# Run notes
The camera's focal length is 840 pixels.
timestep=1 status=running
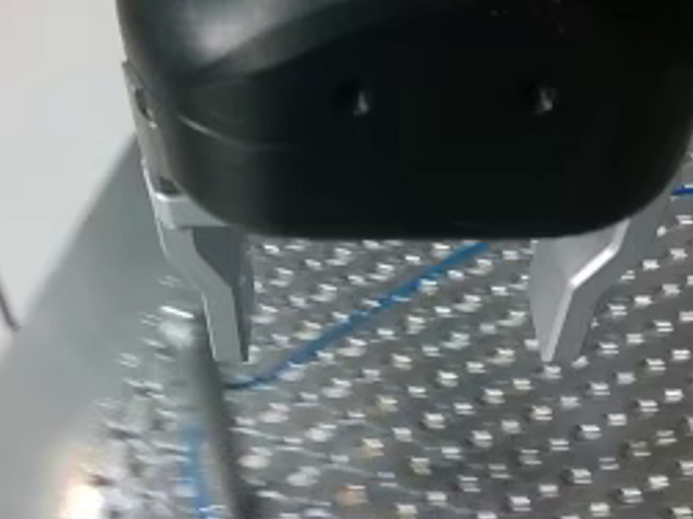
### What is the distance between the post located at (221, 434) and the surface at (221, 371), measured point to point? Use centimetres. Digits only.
2.7

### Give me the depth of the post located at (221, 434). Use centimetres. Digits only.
32.9

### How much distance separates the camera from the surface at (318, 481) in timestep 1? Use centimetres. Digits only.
32.2

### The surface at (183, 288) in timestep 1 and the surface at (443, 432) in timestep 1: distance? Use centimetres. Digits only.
12.6

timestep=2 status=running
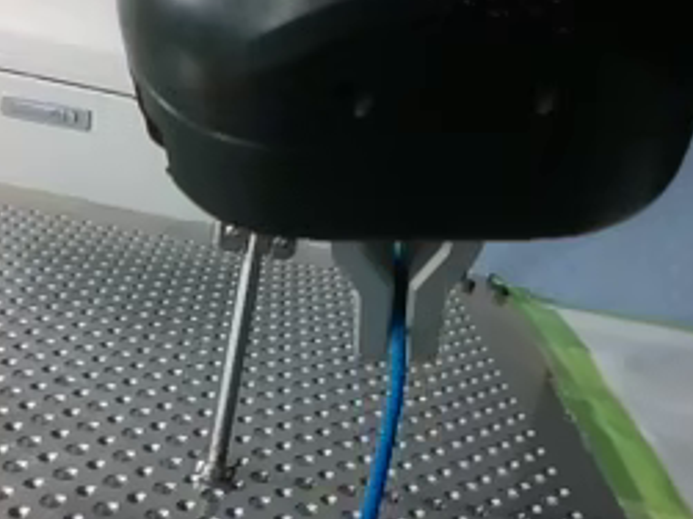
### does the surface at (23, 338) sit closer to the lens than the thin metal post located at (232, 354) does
Nope

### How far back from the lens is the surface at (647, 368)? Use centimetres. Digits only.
62.6

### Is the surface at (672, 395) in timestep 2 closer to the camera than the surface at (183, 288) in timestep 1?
Nope

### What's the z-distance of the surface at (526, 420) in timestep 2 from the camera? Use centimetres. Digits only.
49.0

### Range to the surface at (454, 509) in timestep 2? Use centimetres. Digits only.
37.8

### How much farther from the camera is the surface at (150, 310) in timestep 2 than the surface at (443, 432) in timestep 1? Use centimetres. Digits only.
18.9

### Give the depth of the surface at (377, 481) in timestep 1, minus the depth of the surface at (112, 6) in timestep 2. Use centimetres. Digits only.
-100.7

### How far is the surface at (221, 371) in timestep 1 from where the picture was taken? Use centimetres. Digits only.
34.2

